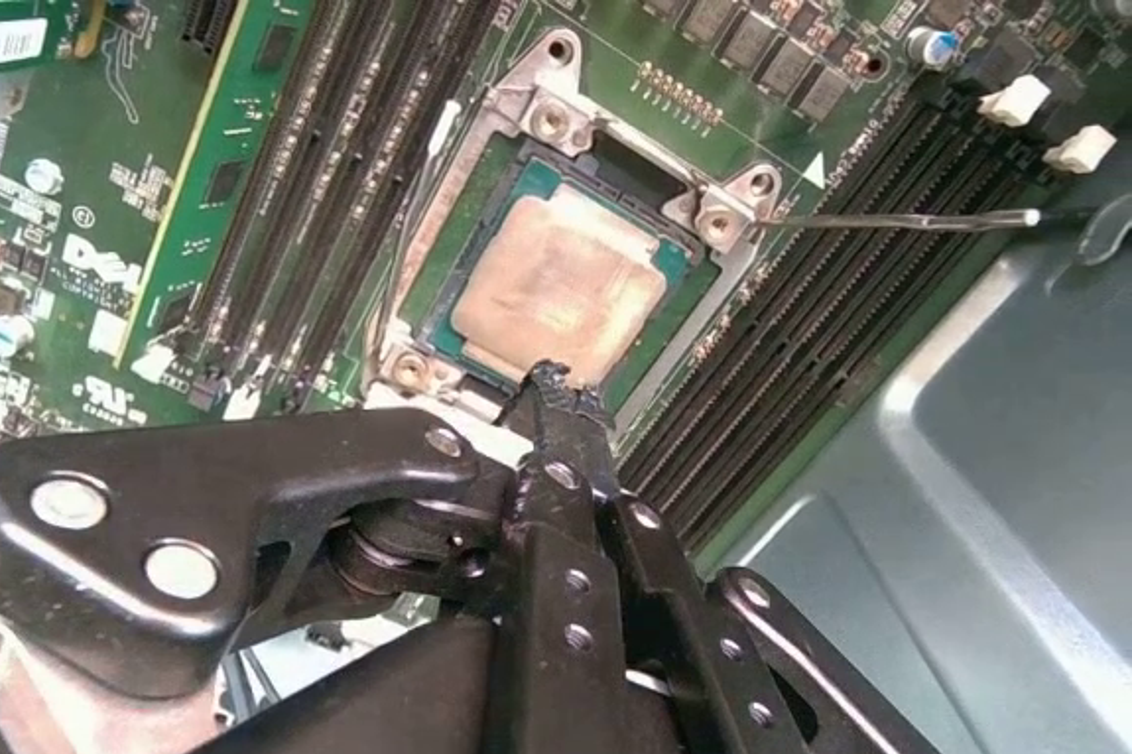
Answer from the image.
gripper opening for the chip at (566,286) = 4 centimeters.
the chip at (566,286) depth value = 19 centimeters.
